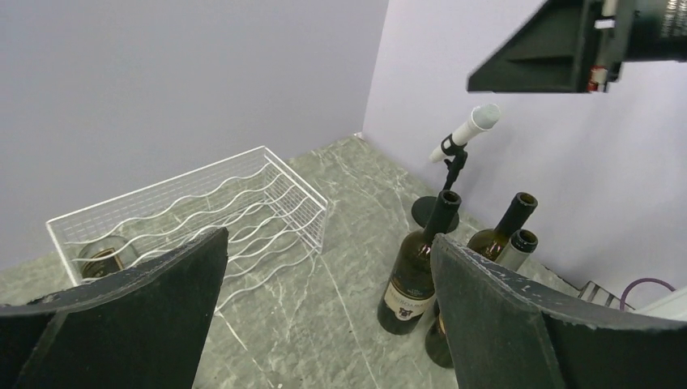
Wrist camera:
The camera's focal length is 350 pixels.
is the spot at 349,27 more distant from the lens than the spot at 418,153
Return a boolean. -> False
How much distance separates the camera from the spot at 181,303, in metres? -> 0.106 m
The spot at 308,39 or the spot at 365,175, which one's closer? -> The spot at 308,39
